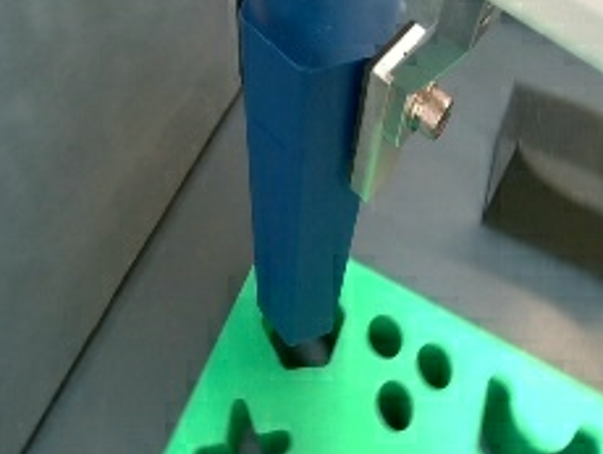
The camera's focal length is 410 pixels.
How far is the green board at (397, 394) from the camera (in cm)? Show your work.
Real span ≈ 24.0 cm
Edges: (192, 394), (599, 394)
Span in the image = 599 - 192 = 407 px
Distance = focal length × real span / span in the image = 410 × 24.0 / 407 = 24.2 cm
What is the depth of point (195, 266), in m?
0.344
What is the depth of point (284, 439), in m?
0.247
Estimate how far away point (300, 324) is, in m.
0.211
